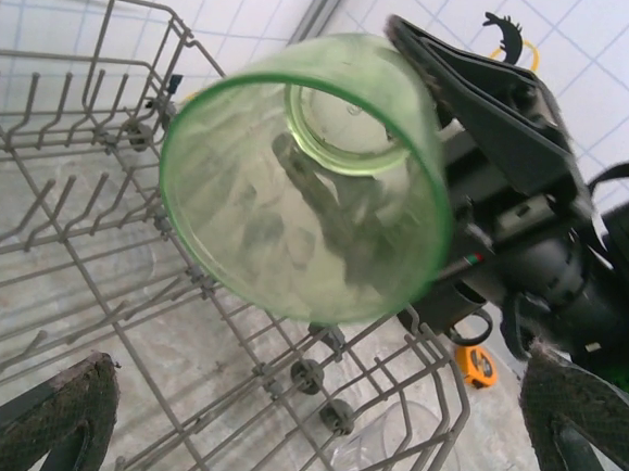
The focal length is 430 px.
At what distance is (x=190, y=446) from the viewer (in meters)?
0.334

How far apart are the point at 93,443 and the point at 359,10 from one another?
72.9 cm

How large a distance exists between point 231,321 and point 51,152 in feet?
0.857

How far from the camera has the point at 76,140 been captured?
443mm

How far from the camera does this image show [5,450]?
0.063 m

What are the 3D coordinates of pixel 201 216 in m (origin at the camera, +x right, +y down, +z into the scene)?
(-0.038, -0.006, 0.143)

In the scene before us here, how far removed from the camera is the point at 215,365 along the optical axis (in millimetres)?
393

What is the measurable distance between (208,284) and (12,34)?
0.984ft

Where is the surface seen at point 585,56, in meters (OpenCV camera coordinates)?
(0.354, -0.234, 0.547)

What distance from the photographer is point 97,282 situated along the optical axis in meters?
0.379

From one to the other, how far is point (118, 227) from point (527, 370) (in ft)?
1.349

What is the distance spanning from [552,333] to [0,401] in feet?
1.150

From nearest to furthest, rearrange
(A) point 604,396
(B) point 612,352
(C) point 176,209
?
1. (A) point 604,396
2. (C) point 176,209
3. (B) point 612,352

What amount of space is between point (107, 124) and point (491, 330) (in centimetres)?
58.9

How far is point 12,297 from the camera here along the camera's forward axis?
0.332 metres

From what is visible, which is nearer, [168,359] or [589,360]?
[589,360]

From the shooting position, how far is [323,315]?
138 millimetres

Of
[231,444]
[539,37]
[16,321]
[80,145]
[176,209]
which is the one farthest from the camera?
[539,37]

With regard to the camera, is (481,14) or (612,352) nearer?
(612,352)

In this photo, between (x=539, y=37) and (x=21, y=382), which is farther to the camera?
(x=539, y=37)

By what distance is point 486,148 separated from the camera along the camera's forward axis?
0.499 feet

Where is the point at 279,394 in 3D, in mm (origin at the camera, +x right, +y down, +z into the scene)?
(-30, 139, 374)

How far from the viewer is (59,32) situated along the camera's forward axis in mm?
423
